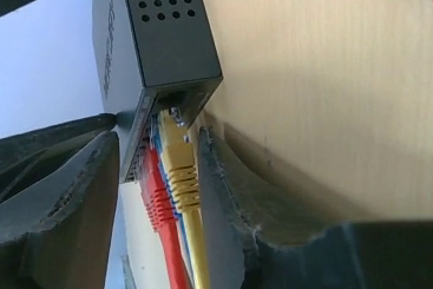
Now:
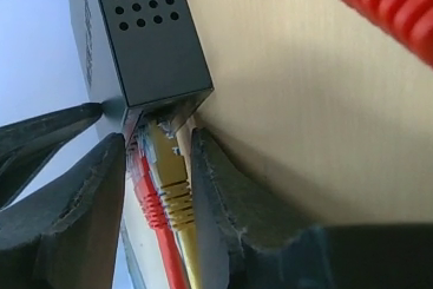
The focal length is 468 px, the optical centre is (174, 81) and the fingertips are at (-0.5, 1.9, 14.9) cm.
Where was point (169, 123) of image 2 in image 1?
[180, 113]
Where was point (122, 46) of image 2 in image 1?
[143, 35]
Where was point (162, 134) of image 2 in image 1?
[174, 122]
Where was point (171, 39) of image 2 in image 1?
[187, 32]
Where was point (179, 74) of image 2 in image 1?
[193, 62]
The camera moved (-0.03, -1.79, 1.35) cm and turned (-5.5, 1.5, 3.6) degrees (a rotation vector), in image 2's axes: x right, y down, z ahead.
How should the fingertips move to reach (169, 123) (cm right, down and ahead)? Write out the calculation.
Same point in image 1: (180, 113)
Lens distortion: small
With the camera's turn undone = (180, 113) rotated by (5.5, -1.5, -3.6) degrees = (168, 68)
Disparity in y = 68 - 123 = -55 px
Pixels from centre = 68 - 81 = -13 px
Depth = (focal length * move down - pixels from centre * move ahead) / disparity = (468 * (-1.79) - (-13) * 1.35) / (-55) = (-837.72 - (-17.55)) / (-55) = -820.17 / (-55) = 14.9 cm
Right of the camera = (x - centre x) * depth / focal length = (169 - 174) * 14.9 / 468 = -0.2 cm
Down from the camera = (y - centre y) * depth / focal length = (123 - 81) * 14.9 / 468 = 1.3 cm
From the fingertips = (right, down, depth) - fingertips = (-0.2, 1.3, 14.9) - (-0.5, 1.9, 14.9) = (0.3, -0.6, 0.0) cm
Would closing now pinch that exact spot? yes
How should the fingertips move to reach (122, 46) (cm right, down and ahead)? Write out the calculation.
Same point in image 1: (143, 35)
Lens distortion: small
With the camera's turn undone = (143, 35) rotated by (5.5, -1.5, -3.6) degrees = (126, -9)
Disparity in y = -9 - 46 = -55 px
Pixels from centre = -9 - 81 = -90 px
Depth = (focal length * move down - pixels from centre * move ahead) / disparity = (468 * (-1.79) - (-90) * 1.35) / (-55) = (-837.72 - (-121.5)) / (-55) = -716.22 / (-55) = 13.0 cm
Right of the camera = (x - centre x) * depth / focal length = (122 - 174) * 13.0 / 468 = -1.4 cm
Down from the camera = (y - centre y) * depth / focal length = (46 - 81) * 13.0 / 468 = -1.0 cm
From the fingertips = (right, down, depth) - fingertips = (-1.4, -1.0, 13.0) - (-0.5, 1.9, 14.9) = (-0.9, -2.9, -1.9) cm
Would closing now pinch that exact spot? no
